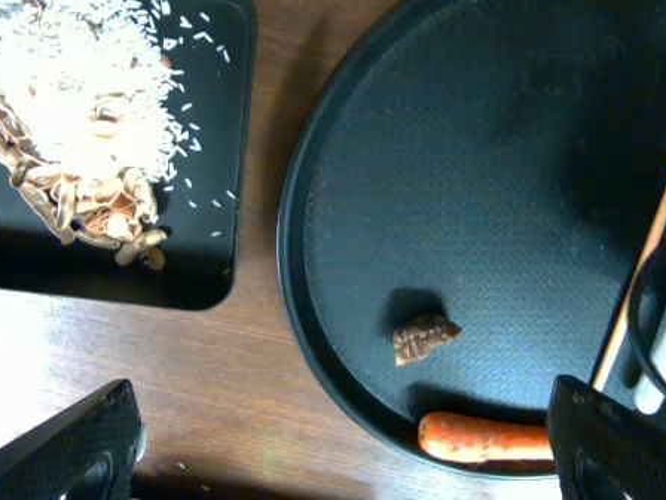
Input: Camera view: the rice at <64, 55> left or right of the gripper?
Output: left
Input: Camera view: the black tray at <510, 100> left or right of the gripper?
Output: right
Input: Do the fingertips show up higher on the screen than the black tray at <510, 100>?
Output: no
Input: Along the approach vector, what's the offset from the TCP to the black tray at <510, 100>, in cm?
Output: 23.1 centimetres
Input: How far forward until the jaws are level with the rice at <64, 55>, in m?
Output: 0.213 metres
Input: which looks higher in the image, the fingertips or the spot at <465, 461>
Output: the fingertips
